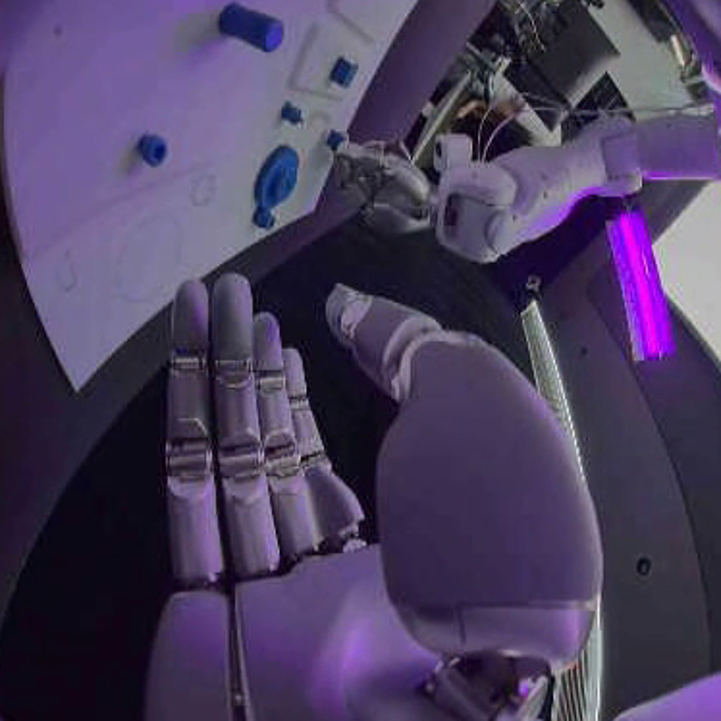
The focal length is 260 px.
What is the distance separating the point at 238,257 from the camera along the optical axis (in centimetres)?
29.9

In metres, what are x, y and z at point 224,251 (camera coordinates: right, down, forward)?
(-0.148, -0.099, 0.256)

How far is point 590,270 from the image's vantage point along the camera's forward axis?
192.7 cm

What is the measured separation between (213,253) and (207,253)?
0.011 metres

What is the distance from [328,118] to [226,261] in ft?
0.607

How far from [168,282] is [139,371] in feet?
0.271

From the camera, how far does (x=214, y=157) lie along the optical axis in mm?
161

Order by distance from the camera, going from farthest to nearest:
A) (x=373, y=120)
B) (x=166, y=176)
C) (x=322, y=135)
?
(x=373, y=120) → (x=322, y=135) → (x=166, y=176)

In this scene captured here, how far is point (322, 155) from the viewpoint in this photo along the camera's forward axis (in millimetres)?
324

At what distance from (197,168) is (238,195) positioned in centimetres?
7.2

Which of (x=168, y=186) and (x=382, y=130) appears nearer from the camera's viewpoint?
(x=168, y=186)

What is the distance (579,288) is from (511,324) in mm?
806

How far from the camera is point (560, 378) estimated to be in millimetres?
1736

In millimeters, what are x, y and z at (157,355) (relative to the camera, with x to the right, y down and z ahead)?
(-218, -10, 229)

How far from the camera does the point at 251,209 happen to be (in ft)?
0.844

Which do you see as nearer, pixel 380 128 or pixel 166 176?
pixel 166 176

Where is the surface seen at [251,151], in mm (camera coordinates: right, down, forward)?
(-97, -153, 198)

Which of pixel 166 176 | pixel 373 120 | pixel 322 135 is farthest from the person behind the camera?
pixel 373 120

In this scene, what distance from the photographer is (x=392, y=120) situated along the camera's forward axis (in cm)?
44.9

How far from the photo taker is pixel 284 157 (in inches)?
9.21

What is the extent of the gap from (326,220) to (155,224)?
42.7cm

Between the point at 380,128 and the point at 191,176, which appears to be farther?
the point at 380,128

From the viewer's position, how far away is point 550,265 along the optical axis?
7.783 feet
